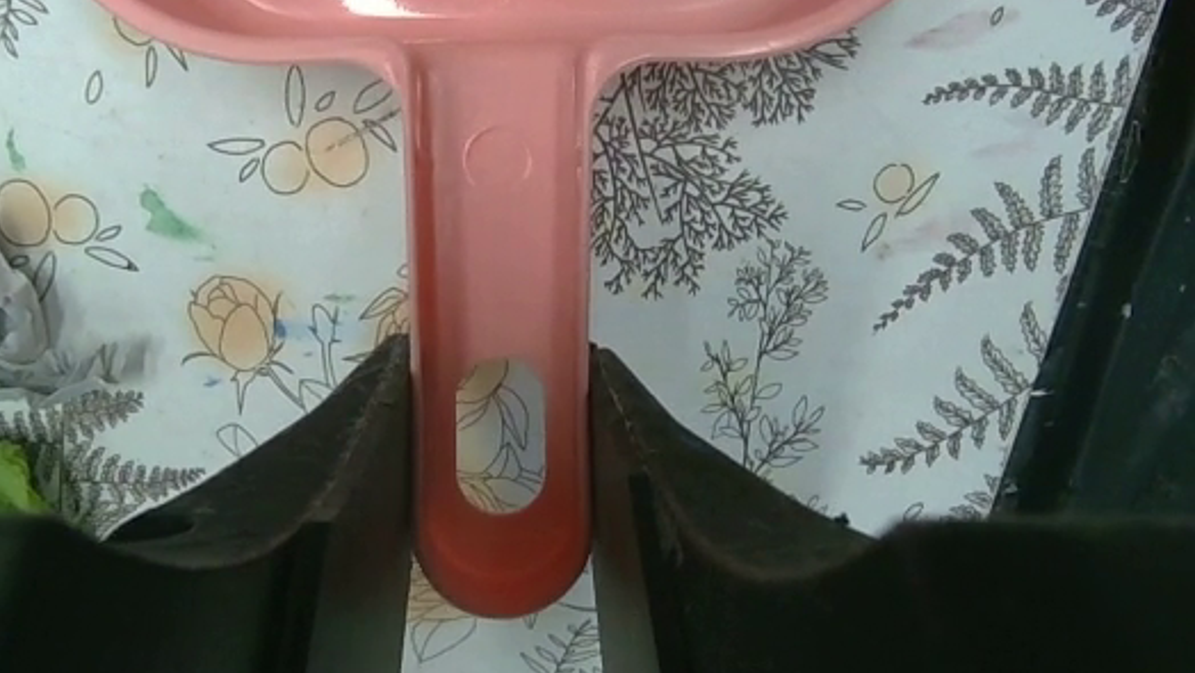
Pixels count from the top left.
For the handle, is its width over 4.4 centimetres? nope
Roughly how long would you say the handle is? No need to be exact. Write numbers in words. eight centimetres
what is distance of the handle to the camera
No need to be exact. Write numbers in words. twelve centimetres
